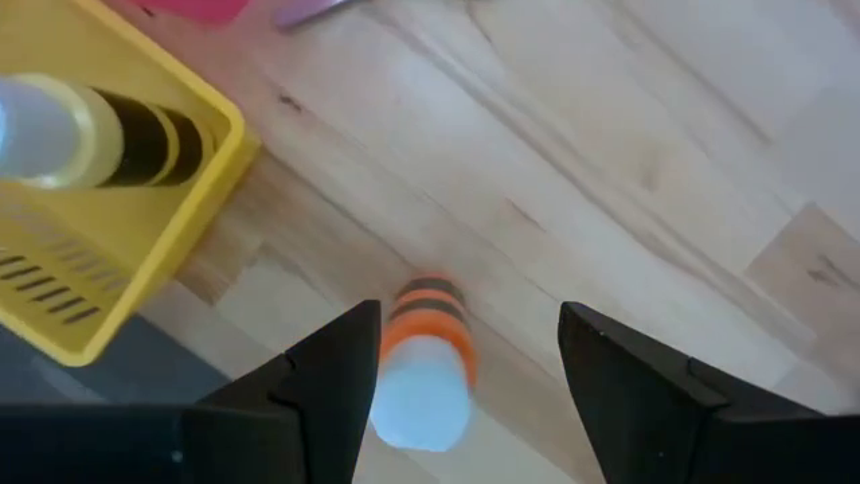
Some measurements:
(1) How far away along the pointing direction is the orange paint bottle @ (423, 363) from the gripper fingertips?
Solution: 0.006 m
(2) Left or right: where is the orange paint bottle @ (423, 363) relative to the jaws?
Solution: left
